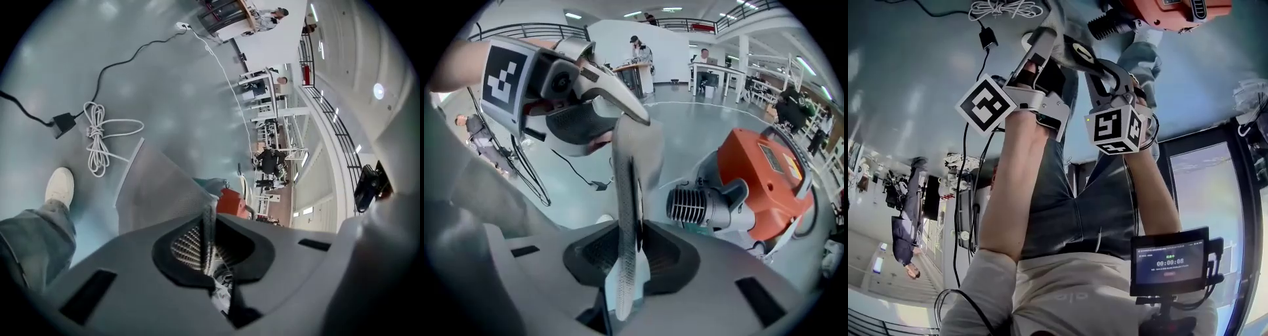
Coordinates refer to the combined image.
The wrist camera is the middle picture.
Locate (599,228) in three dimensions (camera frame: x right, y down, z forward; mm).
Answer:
(-30, 52, 77)

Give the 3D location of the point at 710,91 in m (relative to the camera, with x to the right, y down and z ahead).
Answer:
(1.569, -1.614, 1.403)

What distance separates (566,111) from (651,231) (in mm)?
136

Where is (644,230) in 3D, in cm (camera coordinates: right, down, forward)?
(1.1, 6.2, 9.3)

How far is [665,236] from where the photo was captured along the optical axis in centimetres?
6.5

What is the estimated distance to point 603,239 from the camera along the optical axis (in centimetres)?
6.5

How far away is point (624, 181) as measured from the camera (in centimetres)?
9.6

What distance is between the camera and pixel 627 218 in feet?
0.308

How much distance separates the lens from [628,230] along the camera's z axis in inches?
3.67

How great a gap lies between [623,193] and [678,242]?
0.062 metres

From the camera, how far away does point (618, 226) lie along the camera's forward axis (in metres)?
0.091

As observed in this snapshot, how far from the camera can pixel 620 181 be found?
0.095 meters

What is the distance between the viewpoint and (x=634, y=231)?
0.095m

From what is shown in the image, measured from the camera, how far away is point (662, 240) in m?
0.066
